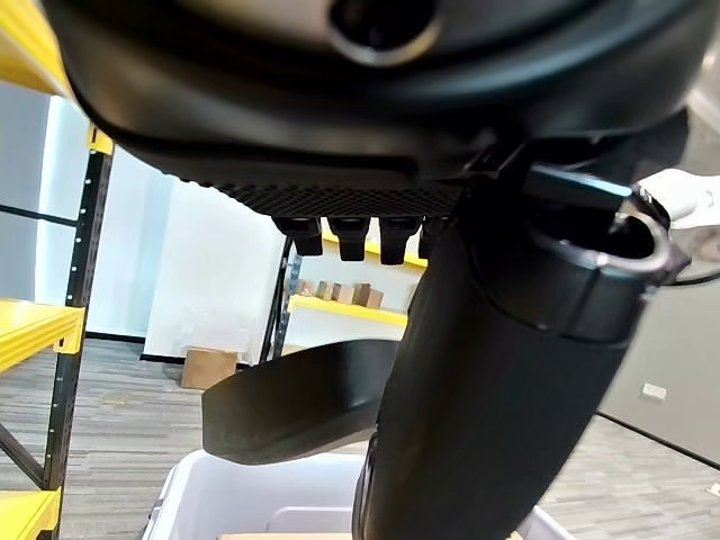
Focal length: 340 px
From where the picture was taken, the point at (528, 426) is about 2.5 inches away.
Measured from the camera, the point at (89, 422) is 46.5 inches away.
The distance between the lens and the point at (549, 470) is 2.6 inches.
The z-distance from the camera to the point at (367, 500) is 3.7 inches.
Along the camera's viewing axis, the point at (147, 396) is 55.8 inches out.
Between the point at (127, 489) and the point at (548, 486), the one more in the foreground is the point at (548, 486).
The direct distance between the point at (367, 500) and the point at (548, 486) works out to 1.9 inches.
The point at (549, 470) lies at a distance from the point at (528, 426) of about 0.5 inches.
